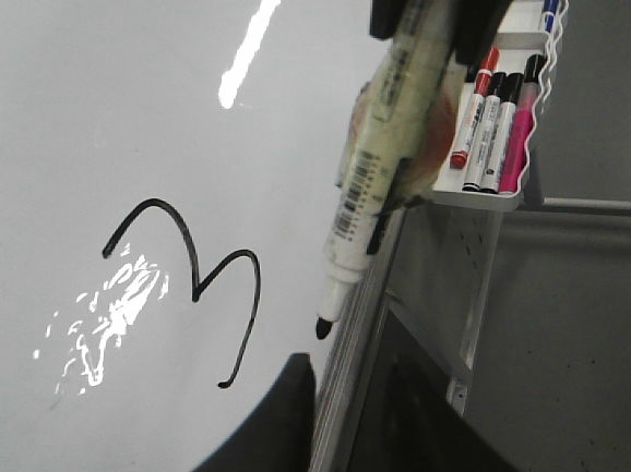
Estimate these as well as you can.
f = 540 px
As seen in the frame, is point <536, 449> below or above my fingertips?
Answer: below
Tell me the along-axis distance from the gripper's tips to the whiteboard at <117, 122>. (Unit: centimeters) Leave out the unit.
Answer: 16.4
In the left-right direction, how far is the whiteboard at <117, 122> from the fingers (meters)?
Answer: left 0.108
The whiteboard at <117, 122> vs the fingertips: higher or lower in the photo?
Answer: higher
